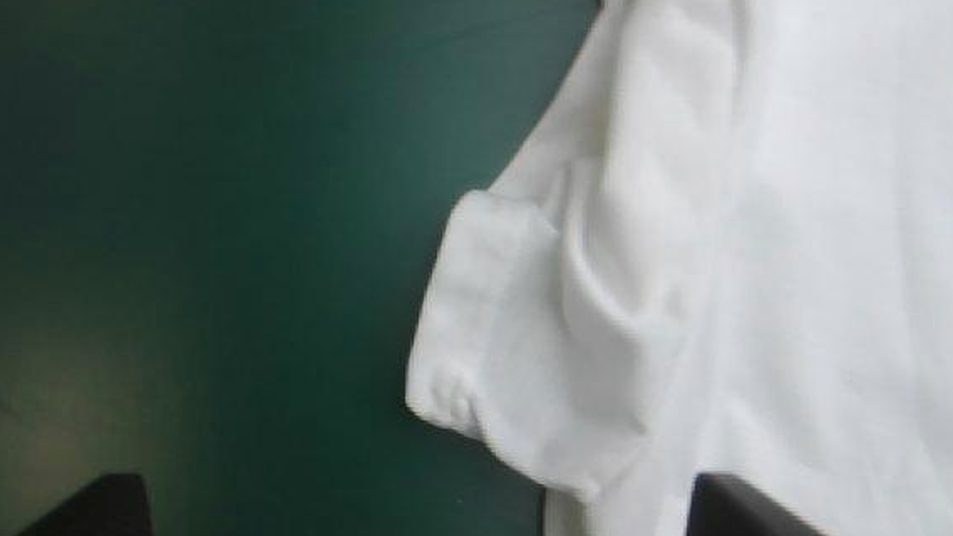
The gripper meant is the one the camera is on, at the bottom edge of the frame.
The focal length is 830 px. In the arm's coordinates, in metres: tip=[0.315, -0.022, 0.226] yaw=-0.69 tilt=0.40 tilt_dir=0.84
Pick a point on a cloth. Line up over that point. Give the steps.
Cloth: at (764, 364)
Where the gripper would land: (416, 430)
Error right in the image ≈ 0.103 m
Error up in the image ≈ 0.019 m
Image right, in the arm's axes = (cos(yaw), sin(yaw)) = (cos(-0.69), sin(-0.69)) = (0.771, -0.637)
Image up, in the arm's axes = (-sin(yaw), cos(yaw)) = (0.637, 0.771)
Move = error right × image right + error up × image up = 0.103 × (0.771, -0.637) + 0.019 × (0.637, 0.771) = (0.092, -0.051) m
New position = tip + move = (0.315, -0.022) + (0.092, -0.051) = (0.407, -0.073) m
Length of the move = √(0.092² + (-0.051)²) = 0.105 m
Lined up before moving (within 0.02 m)? 0.105 ≥ 0.02, so no
